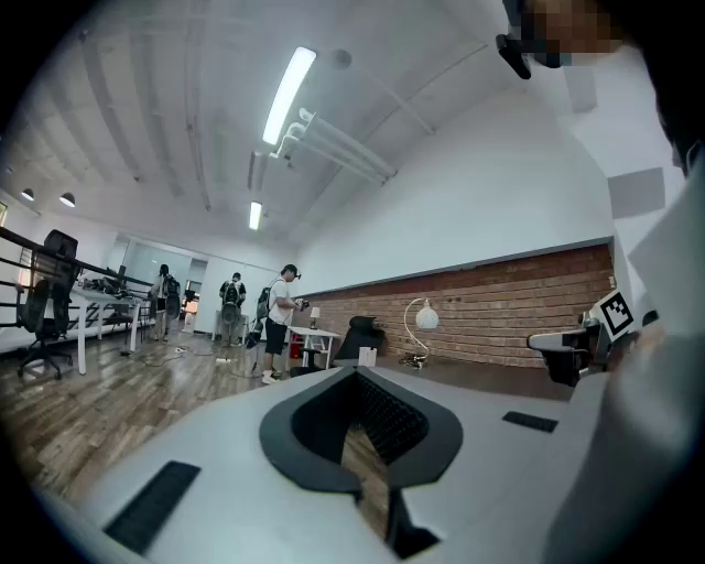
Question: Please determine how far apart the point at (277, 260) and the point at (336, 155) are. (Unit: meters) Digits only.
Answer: 3.91

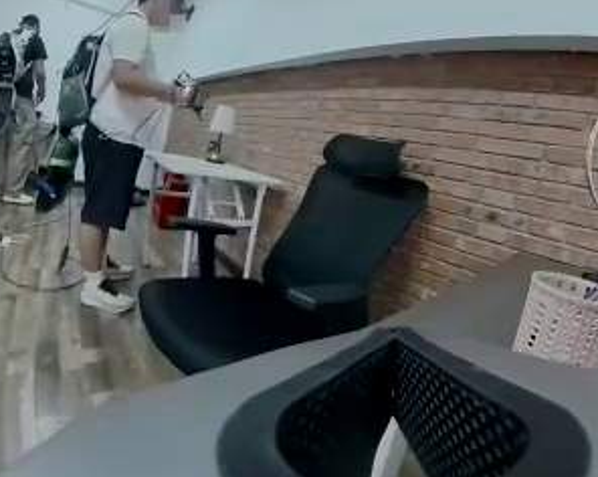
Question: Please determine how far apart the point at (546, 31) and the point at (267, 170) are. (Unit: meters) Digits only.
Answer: 1.66

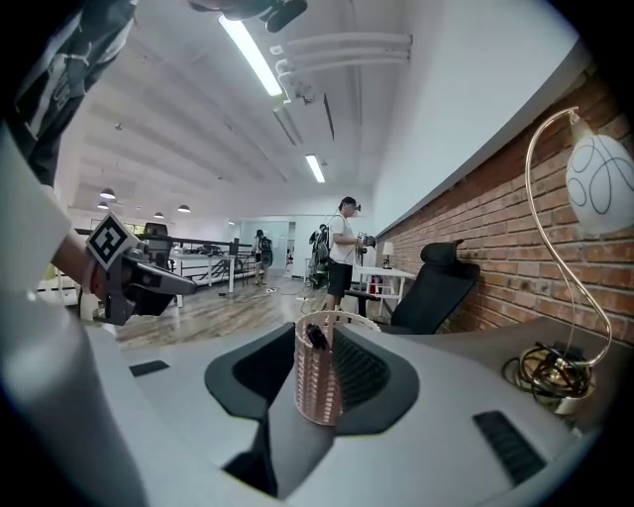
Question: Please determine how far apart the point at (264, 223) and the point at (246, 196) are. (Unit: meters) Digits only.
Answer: 1.36

